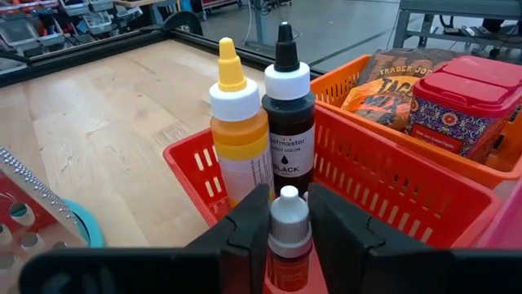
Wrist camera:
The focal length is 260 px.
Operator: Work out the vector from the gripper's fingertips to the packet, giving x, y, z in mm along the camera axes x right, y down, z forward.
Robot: (102, -76, 133)
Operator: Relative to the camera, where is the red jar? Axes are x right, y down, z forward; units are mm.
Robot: (106, -24, 141)
